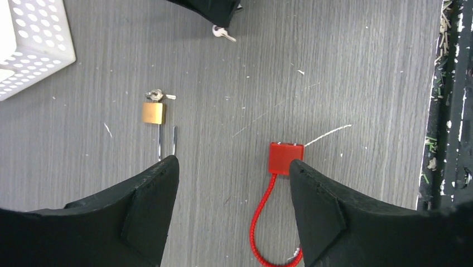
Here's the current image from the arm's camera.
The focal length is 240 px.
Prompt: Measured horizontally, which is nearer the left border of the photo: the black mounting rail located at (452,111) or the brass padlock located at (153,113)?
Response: The brass padlock.

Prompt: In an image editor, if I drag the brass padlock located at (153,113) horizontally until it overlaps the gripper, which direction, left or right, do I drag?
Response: Right.

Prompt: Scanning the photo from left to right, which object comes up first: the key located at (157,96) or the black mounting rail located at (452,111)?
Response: The key.

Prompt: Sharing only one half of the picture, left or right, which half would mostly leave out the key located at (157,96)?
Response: Right.

